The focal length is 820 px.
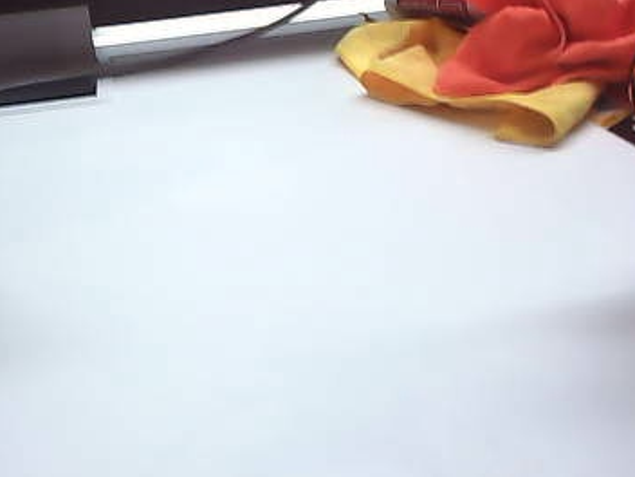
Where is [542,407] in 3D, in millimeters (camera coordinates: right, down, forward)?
(92, 70, 357)

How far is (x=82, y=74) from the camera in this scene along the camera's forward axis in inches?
28.73

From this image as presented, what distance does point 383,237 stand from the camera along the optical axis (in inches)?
18.74

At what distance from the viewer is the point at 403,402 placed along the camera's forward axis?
360 mm

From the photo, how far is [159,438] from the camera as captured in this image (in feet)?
1.127

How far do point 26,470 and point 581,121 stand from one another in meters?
0.446

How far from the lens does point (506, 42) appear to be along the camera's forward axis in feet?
2.061

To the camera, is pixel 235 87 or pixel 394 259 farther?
pixel 235 87

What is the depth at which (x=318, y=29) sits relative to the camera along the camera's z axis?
812 millimetres

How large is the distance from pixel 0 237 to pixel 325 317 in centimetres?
21.4

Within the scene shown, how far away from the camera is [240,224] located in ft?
1.616

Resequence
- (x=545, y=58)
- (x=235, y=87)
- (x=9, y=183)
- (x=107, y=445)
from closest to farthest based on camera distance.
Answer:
1. (x=107, y=445)
2. (x=9, y=183)
3. (x=545, y=58)
4. (x=235, y=87)

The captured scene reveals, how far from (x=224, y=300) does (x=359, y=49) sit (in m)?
0.365

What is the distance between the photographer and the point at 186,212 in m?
0.507

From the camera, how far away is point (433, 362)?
15.02 inches

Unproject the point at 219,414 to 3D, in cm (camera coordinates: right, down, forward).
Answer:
(-4.2, 7.6, 35.5)

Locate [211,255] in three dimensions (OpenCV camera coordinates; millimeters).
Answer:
(-60, 10, 463)

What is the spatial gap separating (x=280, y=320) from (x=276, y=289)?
0.027m

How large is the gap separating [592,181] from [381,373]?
8.84 inches

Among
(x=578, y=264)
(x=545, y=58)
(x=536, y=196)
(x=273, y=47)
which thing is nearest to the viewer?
(x=578, y=264)

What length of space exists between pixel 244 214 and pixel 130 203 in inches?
3.04

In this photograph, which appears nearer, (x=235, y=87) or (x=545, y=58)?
(x=545, y=58)

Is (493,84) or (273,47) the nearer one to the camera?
(493,84)
